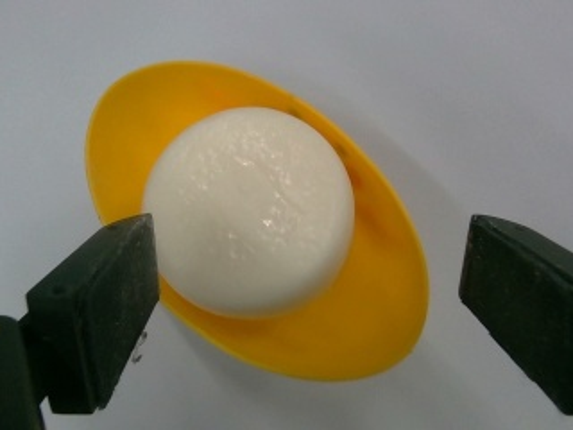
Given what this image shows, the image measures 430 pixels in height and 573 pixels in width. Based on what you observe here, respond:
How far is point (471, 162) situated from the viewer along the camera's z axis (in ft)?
0.563

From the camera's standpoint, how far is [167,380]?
161mm

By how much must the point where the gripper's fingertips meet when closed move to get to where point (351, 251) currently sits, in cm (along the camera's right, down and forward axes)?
(1.6, 0.6, 2.3)

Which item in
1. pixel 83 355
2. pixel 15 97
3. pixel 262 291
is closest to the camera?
pixel 83 355

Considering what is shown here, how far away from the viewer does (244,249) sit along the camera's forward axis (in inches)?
4.21

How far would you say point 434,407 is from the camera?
150 mm

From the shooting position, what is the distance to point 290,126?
0.380 ft

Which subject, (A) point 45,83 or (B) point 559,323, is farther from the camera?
(A) point 45,83

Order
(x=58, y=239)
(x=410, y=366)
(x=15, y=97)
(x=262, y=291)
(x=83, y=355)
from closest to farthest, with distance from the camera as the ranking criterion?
(x=83, y=355) < (x=262, y=291) < (x=410, y=366) < (x=58, y=239) < (x=15, y=97)

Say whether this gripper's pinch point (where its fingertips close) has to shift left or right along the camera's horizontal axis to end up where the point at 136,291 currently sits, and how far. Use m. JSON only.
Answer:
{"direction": "left", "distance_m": 0.038}

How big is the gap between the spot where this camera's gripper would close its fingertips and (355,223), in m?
0.028

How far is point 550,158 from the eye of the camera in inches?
6.64

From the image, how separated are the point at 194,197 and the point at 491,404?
5.31 inches

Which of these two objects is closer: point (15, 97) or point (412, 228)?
point (412, 228)

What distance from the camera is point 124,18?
21.0 centimetres

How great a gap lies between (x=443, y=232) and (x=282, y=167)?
0.089 m

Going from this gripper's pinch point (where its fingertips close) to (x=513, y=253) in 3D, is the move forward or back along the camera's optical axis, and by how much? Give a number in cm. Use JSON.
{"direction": "back", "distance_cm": 3.3}

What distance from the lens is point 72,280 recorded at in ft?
0.215

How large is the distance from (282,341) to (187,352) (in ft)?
0.208

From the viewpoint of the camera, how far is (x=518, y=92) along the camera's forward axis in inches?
6.97

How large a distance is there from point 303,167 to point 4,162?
0.568 ft

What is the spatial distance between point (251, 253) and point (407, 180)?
3.74 inches

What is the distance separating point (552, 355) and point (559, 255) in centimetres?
1.9

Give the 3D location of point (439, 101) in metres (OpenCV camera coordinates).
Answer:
(0.070, -0.052, 0.180)

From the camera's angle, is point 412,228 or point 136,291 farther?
point 412,228

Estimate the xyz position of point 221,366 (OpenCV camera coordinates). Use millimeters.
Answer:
(-27, 63, 161)

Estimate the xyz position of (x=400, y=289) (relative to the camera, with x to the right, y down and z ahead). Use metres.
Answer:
(0.034, 0.022, 0.116)
